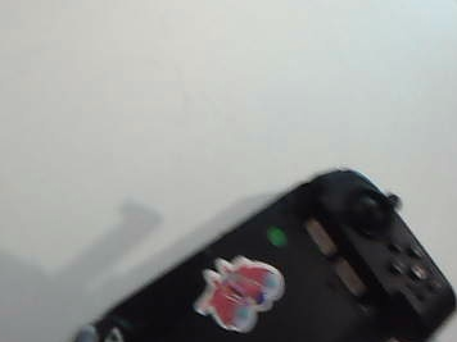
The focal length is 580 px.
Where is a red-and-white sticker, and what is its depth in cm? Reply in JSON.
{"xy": [244, 287], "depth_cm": 30.0}
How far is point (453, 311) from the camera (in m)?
0.324
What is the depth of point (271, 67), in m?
0.417
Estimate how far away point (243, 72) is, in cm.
40.6
